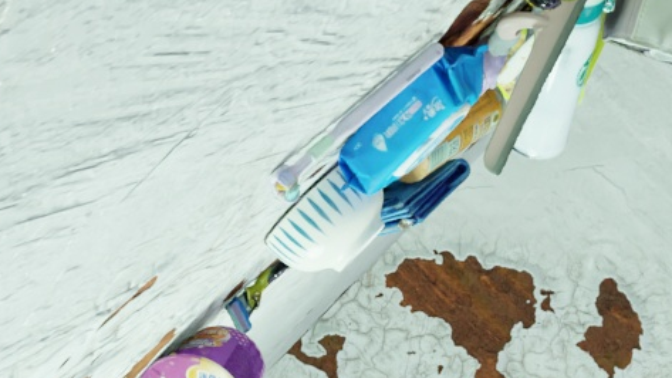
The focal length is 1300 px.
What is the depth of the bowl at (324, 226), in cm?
116.1
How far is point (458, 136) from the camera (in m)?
1.23
